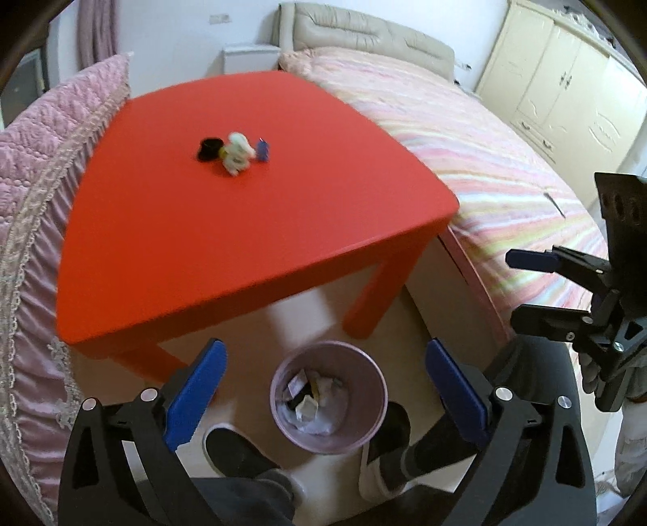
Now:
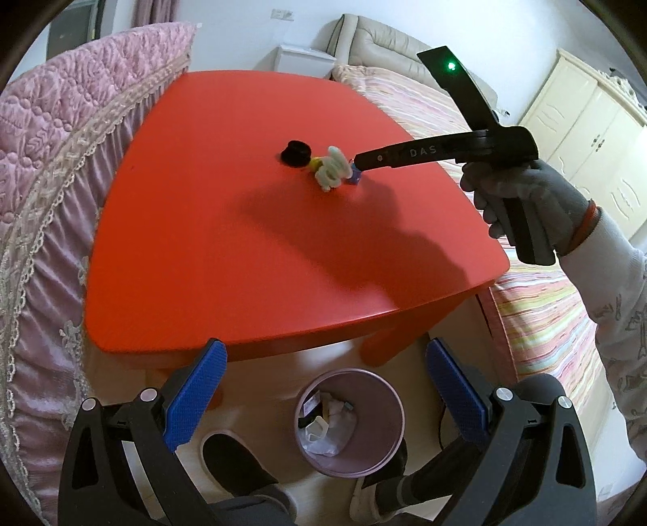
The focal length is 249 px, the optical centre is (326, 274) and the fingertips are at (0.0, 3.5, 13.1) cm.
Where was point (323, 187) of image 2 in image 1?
[230, 172]
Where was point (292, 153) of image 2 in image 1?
[206, 150]
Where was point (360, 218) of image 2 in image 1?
[277, 189]
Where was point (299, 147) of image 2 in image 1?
[210, 143]
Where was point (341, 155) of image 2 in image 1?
[241, 140]
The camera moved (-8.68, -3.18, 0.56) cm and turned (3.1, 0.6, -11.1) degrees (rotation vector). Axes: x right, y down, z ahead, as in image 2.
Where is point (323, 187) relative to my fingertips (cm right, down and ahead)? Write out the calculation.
In image 1: (230, 172)
Lens distortion: too large to triangulate
Depth by eye ≈ 25.6 cm
Right of the camera ≈ -0.3 cm
Down from the camera ≈ -9.3 cm
From the fingertips = (right, down, depth) − fingertips = (-0.3, -9.3, 25.6) − (0.0, 3.5, 13.1) = (-0.3, -12.8, 12.5) cm
Between the fingers? no
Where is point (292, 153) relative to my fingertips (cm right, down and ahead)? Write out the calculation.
In image 1: (206, 150)
Lens distortion: too large to triangulate
Depth by eye ≈ 26.5 cm
Right of the camera ≈ -3.9 cm
Down from the camera ≈ -14.1 cm
From the fingertips = (right, down, depth) − fingertips = (-3.9, -14.1, 26.5) − (0.0, 3.5, 13.1) = (-3.9, -17.6, 13.4) cm
Between the fingers? no
